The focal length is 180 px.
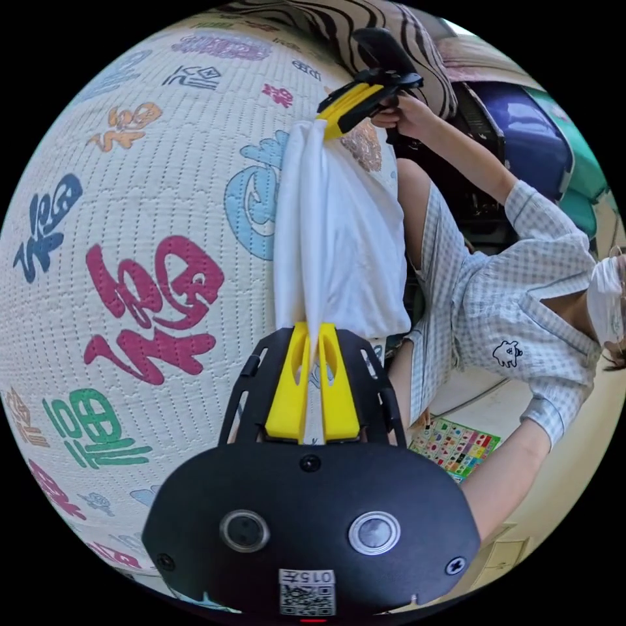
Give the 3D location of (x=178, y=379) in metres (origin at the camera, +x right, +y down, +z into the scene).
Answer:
(-0.118, 0.051, 0.126)

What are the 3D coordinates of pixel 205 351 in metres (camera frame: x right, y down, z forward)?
(-0.097, 0.028, 0.140)

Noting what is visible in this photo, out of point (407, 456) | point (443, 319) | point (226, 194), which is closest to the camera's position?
point (407, 456)

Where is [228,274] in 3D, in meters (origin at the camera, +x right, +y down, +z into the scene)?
(-0.077, -0.039, 0.147)

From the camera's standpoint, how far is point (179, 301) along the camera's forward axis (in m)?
0.121

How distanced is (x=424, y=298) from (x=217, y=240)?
697 millimetres

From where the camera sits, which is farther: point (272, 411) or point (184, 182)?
point (184, 182)

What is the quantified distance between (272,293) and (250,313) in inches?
1.20

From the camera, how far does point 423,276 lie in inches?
22.47

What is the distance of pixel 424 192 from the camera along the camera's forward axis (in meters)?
0.403

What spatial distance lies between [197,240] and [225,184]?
6.0 centimetres

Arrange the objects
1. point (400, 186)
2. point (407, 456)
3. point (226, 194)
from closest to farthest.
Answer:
point (407, 456) → point (226, 194) → point (400, 186)

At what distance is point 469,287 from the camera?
447mm

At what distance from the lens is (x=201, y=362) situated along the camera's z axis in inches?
5.48

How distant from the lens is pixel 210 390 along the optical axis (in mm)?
146

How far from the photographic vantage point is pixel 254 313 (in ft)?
0.558

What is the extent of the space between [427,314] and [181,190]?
27.81 inches

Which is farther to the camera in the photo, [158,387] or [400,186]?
[400,186]

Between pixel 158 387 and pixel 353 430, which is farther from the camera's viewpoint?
pixel 158 387

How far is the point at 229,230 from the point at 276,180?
0.268ft

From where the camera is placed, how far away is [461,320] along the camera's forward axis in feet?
1.572

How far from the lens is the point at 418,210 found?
17.28 inches

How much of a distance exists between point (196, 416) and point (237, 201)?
204mm
